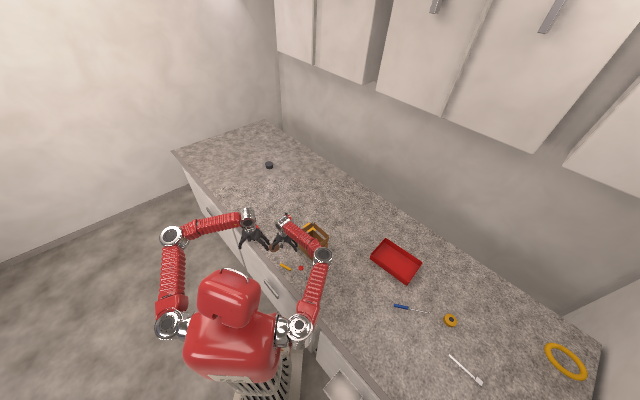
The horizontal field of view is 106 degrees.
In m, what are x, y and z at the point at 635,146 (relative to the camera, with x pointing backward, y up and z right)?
(-1.200, 0.264, 1.557)

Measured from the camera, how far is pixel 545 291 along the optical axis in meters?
2.101

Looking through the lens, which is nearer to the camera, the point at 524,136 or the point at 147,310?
the point at 524,136

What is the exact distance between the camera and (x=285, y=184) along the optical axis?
7.335 feet

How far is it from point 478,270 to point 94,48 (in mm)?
3554

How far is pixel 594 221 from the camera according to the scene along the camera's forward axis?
5.405 feet

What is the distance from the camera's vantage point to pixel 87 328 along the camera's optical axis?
214.5cm

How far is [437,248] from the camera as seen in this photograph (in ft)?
5.964

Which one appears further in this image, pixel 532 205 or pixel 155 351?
pixel 155 351

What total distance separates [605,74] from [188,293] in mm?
3455

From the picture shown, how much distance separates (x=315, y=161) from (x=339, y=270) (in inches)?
48.76

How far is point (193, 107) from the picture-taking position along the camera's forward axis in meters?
2.894

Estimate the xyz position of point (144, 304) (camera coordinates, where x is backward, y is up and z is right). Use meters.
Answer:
(-2.311, -0.993, -1.668)

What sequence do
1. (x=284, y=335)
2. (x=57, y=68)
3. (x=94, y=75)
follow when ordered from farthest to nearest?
(x=94, y=75) → (x=57, y=68) → (x=284, y=335)

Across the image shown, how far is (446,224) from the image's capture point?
2532mm

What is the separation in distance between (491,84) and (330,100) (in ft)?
5.834

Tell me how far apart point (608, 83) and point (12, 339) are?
4.624m

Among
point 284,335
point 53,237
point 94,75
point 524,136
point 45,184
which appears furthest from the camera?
point 53,237

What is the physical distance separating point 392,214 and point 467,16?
4.512 ft

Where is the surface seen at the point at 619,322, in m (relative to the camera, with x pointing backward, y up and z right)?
(-1.444, -0.727, 1.778)

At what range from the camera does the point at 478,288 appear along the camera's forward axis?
5.277 ft

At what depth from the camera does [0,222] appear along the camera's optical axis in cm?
228.3
